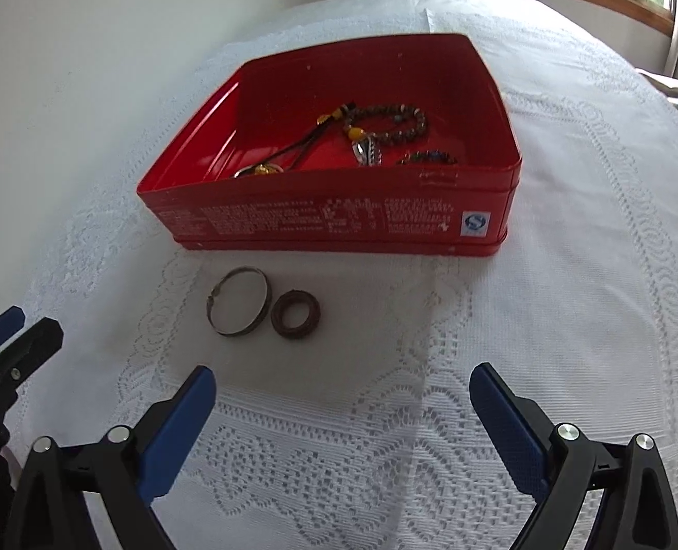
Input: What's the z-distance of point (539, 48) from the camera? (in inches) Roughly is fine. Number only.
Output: 13
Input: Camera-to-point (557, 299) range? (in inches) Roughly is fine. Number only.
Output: 6
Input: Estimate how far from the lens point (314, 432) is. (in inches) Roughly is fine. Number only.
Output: 6
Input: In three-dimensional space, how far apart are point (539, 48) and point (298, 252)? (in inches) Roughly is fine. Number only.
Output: 20
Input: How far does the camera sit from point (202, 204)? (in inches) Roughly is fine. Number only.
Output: 7
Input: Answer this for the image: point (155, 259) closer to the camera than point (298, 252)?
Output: nope
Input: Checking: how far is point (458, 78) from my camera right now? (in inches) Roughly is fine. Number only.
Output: 11
